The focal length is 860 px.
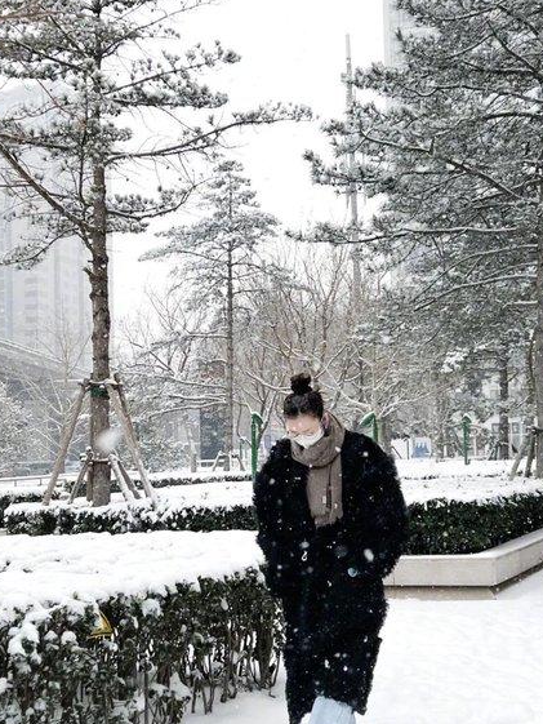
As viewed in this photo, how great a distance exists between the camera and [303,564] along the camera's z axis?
370 cm

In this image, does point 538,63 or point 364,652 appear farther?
point 538,63

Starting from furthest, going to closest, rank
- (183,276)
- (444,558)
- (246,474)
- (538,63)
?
(183,276)
(246,474)
(538,63)
(444,558)

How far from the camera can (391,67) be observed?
43.9 ft

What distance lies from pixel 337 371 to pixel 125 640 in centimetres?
2449

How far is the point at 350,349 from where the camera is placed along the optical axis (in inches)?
992

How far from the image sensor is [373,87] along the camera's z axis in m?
13.4

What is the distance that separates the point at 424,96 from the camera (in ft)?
43.4

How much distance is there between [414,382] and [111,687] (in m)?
25.8

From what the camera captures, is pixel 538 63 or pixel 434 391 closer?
pixel 538 63

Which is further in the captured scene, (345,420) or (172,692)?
(345,420)

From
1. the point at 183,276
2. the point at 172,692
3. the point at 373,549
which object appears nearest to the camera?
the point at 373,549

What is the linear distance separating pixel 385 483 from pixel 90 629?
4.68 ft

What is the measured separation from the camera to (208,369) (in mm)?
28559

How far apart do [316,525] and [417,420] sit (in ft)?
126

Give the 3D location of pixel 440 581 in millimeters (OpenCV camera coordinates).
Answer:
(1704, 2212, 8725)

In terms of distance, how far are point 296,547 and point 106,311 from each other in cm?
933

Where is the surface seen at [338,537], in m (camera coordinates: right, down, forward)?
(0.28, 0.73, 3.61)

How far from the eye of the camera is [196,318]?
3202 cm

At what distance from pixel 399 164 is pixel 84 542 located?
385 inches

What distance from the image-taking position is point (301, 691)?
3.79 m

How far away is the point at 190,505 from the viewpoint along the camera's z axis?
36.3 feet

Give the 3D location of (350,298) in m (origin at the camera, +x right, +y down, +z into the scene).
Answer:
(2.33, -1.88, 25.64)
